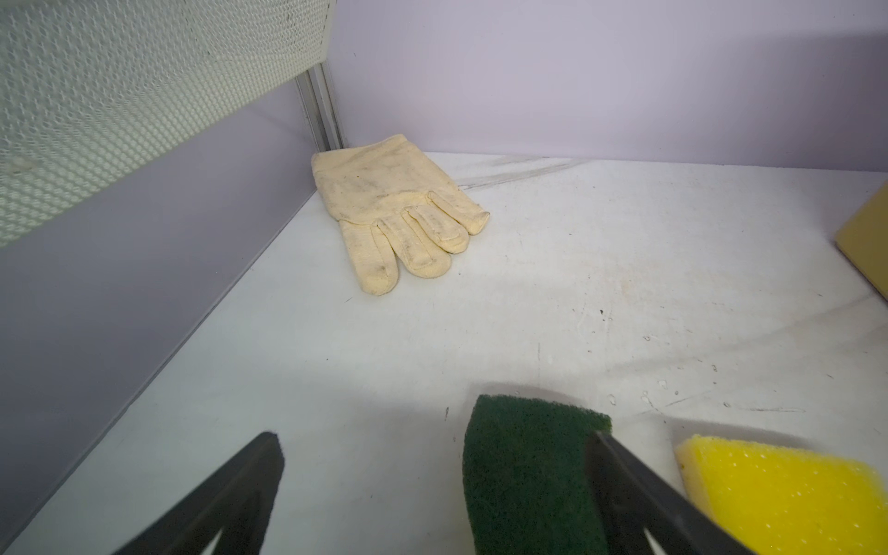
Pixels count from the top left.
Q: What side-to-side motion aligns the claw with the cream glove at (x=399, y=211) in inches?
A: 1.5 inches to the left.
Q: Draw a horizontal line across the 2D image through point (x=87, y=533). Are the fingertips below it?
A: No.
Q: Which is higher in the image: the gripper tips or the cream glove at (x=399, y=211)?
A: The cream glove at (x=399, y=211).
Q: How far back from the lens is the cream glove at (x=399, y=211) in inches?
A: 12.4 inches.
